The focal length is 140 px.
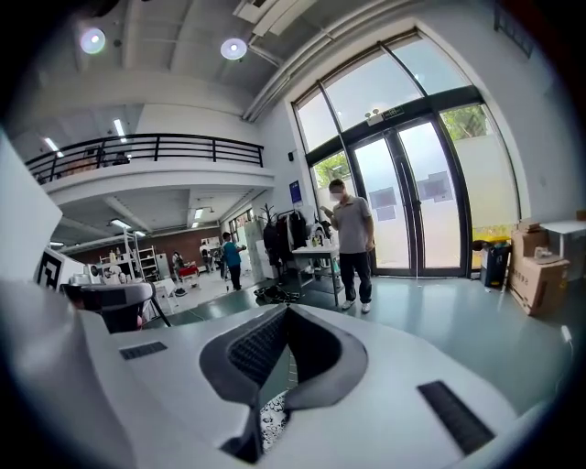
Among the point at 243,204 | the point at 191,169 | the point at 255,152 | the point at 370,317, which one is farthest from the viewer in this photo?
the point at 243,204

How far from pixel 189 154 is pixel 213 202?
6.334ft

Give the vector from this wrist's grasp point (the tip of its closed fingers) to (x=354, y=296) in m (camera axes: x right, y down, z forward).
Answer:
(0.805, 0.704, 1.443)

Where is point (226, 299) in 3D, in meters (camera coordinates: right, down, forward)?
(-1.270, 1.260, 2.457)

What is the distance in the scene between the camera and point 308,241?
2211mm

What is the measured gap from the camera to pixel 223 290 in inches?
123.58

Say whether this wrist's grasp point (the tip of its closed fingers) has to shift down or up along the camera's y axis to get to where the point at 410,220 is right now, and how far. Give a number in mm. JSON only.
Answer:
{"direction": "up", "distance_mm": 281}

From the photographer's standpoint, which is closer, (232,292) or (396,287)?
(396,287)

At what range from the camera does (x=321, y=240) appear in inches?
79.85

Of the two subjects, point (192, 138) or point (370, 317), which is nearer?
point (370, 317)

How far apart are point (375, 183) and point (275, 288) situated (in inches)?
94.96

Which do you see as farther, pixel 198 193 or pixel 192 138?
pixel 198 193

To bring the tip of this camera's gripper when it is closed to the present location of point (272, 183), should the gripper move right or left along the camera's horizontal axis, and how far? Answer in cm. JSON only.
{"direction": "left", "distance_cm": 44.6}

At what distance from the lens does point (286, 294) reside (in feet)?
6.71

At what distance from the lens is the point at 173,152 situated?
79.67 inches

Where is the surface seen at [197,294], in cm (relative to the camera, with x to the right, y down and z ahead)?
(-243.1, 153.4, 303.8)

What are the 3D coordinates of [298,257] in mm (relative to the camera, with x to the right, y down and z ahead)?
(121, 329, 2018)

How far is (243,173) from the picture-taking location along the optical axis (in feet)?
9.11

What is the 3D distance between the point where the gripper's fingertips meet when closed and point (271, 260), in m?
2.59

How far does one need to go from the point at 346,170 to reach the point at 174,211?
4853mm

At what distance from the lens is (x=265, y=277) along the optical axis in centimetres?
335.7

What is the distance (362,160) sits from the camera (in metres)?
2.05

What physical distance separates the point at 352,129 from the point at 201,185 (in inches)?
115.40

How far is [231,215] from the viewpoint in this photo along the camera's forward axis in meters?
5.10

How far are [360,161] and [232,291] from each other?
3.69 meters

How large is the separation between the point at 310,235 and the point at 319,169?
1.46 metres

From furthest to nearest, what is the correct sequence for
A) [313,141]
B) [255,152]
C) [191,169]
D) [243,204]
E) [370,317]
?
[243,204] > [255,152] > [313,141] > [191,169] > [370,317]
